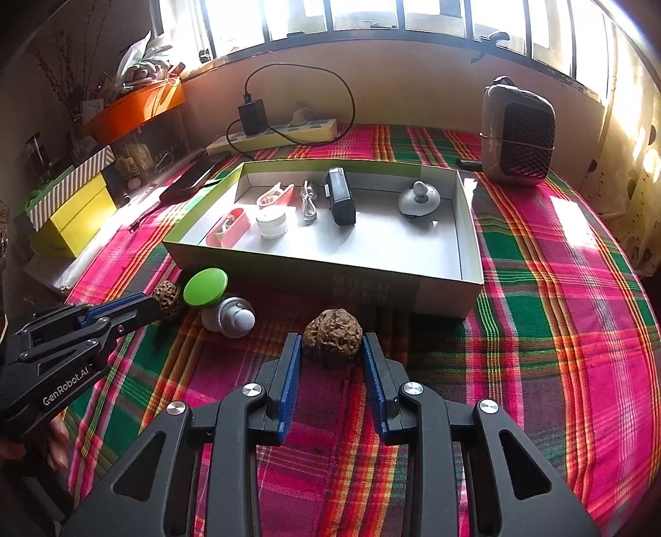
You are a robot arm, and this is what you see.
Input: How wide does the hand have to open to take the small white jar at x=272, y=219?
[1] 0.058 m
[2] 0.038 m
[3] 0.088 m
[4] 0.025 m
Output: [4]
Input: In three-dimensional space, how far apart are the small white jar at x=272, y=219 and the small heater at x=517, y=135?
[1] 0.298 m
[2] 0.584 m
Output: [1]
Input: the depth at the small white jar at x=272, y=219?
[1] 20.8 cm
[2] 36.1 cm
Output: [1]
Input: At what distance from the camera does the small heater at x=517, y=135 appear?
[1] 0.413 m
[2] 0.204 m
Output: [2]
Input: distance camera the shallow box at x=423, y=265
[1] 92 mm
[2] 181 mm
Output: [2]
